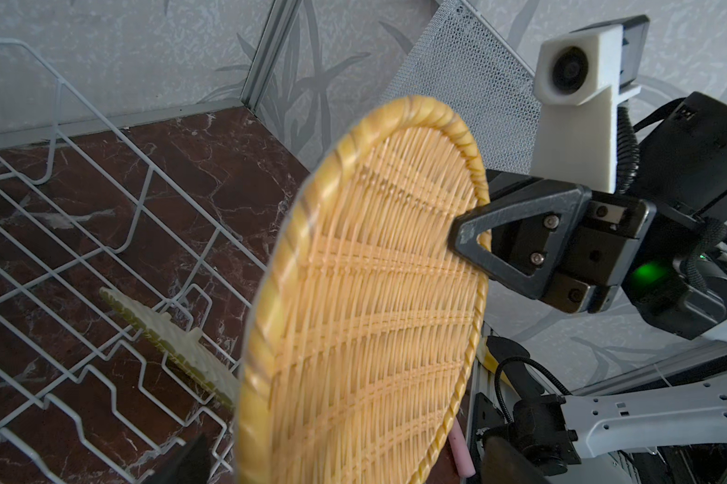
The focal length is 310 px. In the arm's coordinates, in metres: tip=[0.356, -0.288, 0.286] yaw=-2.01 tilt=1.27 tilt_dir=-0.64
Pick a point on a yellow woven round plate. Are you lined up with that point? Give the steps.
Yellow woven round plate: at (364, 328)
Spot straight below the gripper: (315, 470)
Gap right in the picture: about 0.008 m
Gap up in the picture: about 0.045 m
Picture right, in the arm's axes = (cos(yaw), sin(yaw)) = (cos(-2.01), sin(-2.01)) = (-0.425, -0.905)
Picture up, in the arm's axes = (-sin(yaw), cos(yaw)) = (0.905, -0.425)
Move = gap right * picture right + gap up * picture up = 0.008 * (-0.425, -0.905) + 0.045 * (0.905, -0.425) = (0.037, -0.026) m
Goal = tip + move = (0.356, -0.288) + (0.037, -0.026) = (0.393, -0.314) m
Length of the move = sqrt(0.037^2 + (-0.026)^2) = 0.045 m
Lined up (within 0.02 m)? 0.045 >= 0.02, so no
